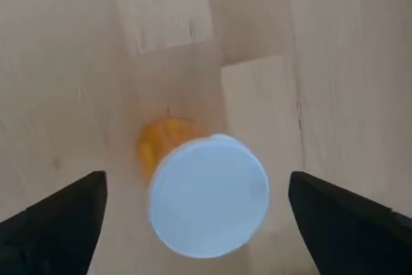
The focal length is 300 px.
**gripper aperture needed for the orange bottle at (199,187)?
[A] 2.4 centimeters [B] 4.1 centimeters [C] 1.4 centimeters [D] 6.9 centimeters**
B

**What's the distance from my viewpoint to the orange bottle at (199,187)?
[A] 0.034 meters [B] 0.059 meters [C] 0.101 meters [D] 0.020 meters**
C

